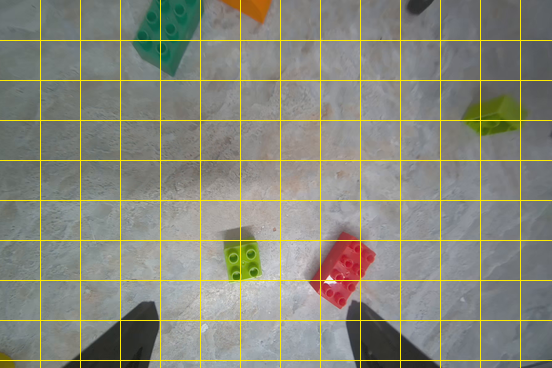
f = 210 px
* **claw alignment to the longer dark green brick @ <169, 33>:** 6.6 centimeters left / 11.9 centimeters up
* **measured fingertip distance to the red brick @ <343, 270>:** 13.8 centimeters
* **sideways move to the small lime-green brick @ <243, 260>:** 0.9 centimeters left
